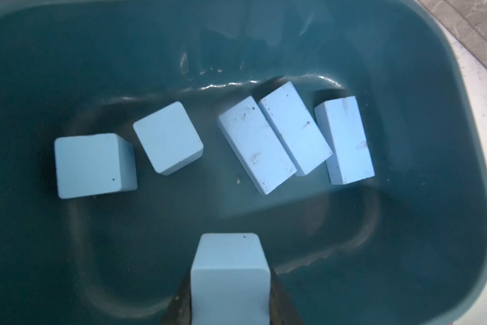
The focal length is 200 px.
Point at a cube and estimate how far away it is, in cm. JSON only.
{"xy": [96, 164], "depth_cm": 10.3}
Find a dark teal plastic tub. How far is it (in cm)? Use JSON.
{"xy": [378, 249], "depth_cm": 14.3}
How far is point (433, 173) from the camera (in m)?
0.127
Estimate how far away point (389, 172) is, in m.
0.152
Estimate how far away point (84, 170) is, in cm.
10.2
